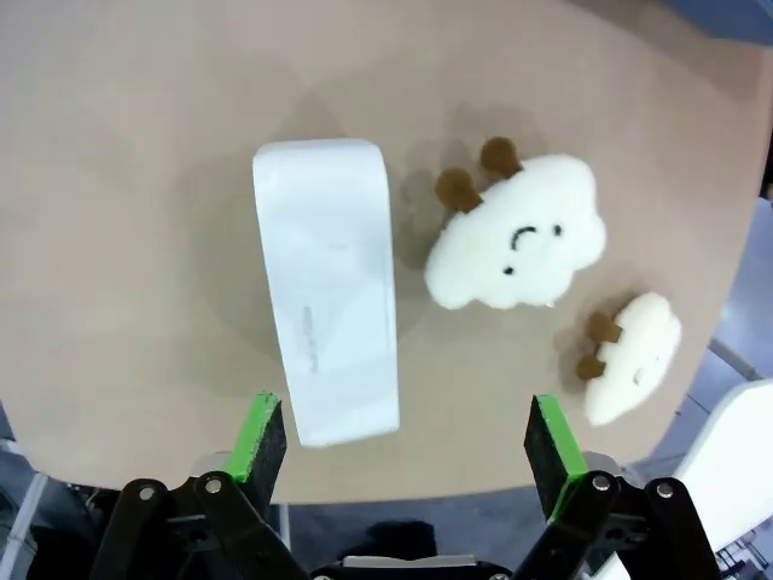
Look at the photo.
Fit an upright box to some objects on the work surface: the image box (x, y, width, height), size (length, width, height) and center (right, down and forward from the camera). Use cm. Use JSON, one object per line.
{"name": "white cloud plush toy", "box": [425, 138, 181, 171], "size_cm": [9.2, 8.4, 4.4], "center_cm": [6.8, -3.4, 22.4]}

